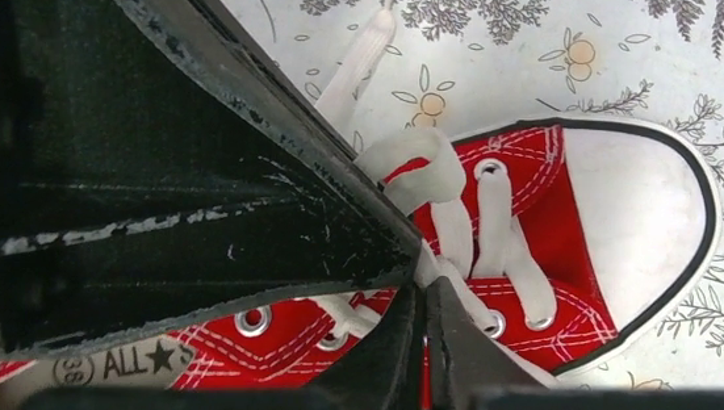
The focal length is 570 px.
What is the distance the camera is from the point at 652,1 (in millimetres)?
210

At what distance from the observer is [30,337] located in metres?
0.101

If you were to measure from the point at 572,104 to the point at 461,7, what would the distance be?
5.9 cm

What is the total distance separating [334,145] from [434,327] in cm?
4.2

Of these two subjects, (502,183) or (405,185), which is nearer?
(405,185)

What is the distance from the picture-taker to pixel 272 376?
0.584 ft

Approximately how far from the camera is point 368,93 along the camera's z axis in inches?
9.02

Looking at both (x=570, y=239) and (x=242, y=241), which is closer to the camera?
(x=242, y=241)

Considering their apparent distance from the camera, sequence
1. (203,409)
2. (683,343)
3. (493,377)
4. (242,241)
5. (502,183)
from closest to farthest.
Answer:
(203,409)
(493,377)
(242,241)
(502,183)
(683,343)

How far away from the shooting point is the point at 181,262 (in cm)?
11.4

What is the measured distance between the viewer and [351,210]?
117 millimetres

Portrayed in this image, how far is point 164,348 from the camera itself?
0.226 m

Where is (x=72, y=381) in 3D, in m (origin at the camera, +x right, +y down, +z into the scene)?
(-0.109, 0.067, 0.227)

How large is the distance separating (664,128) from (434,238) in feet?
0.357

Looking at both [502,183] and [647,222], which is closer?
[502,183]

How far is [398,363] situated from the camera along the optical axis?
88 millimetres

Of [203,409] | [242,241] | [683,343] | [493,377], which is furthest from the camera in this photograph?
[683,343]

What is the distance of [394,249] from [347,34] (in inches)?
5.32

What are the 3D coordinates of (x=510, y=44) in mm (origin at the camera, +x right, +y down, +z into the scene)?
(59, -63, 220)

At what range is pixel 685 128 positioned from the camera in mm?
201

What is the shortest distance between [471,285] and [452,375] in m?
0.085

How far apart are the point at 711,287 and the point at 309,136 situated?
0.551ft

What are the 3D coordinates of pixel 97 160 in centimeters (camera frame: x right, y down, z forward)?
(-4.3, -0.7, 9.9)
